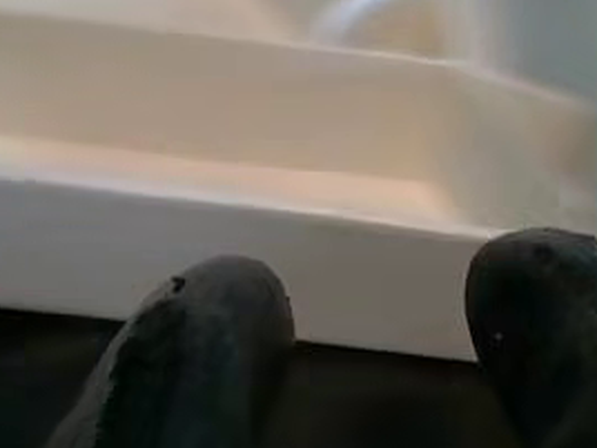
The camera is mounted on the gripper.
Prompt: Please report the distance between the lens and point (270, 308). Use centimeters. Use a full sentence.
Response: Looking through the camera, point (270, 308) is about 8.8 centimetres away.

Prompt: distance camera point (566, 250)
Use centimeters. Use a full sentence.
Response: Looking through the camera, point (566, 250) is about 8.6 centimetres away.

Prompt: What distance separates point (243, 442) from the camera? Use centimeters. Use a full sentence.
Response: The camera sees point (243, 442) at a depth of 7.0 centimetres.

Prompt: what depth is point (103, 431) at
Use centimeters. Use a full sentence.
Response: Point (103, 431) appears at a camera distance of 6.6 centimetres.

